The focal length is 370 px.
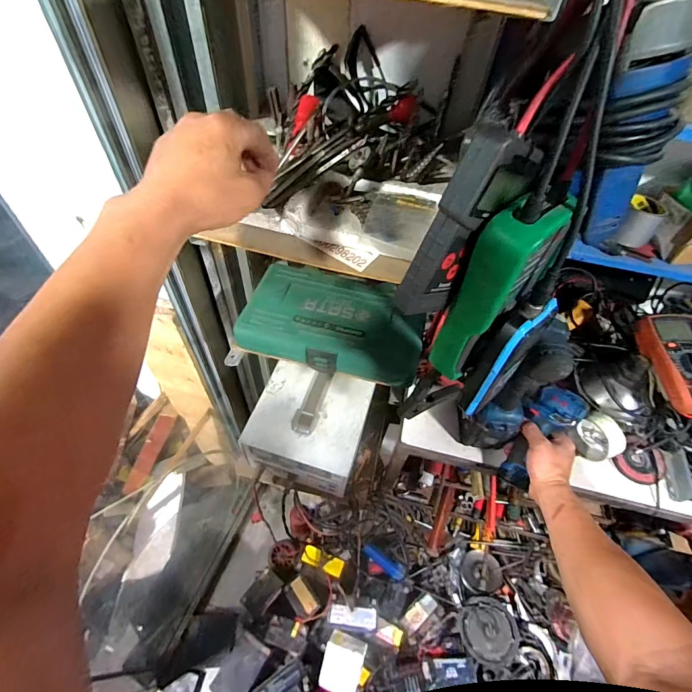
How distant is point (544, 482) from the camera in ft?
1.823

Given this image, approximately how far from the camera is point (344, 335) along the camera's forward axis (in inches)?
21.73

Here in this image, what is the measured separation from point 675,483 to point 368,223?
2.402ft

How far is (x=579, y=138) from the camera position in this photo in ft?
0.785

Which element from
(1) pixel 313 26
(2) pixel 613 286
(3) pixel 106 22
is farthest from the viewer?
(2) pixel 613 286

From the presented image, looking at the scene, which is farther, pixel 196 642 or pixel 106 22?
pixel 196 642

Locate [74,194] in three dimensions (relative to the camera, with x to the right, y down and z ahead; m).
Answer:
(-0.583, -0.326, 0.789)

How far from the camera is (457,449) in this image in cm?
66.9

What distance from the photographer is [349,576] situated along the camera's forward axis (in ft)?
3.740

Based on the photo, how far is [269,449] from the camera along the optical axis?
638mm

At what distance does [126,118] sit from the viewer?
0.439 metres

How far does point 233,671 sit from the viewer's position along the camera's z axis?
1020 mm

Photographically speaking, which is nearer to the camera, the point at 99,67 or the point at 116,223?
the point at 116,223

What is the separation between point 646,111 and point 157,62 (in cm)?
49.6

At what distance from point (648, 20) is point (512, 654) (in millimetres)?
1505

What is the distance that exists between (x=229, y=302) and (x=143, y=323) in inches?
19.34

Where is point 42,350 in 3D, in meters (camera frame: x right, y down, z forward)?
(-0.168, 0.003, 0.203)

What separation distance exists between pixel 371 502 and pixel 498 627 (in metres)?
0.532

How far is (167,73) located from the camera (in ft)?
1.435

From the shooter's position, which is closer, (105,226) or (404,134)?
(105,226)

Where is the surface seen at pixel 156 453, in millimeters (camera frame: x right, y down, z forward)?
(-600, 339, 1162)

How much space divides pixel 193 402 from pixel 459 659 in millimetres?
1128

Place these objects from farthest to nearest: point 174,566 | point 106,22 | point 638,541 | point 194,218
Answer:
point 174,566 → point 638,541 → point 106,22 → point 194,218
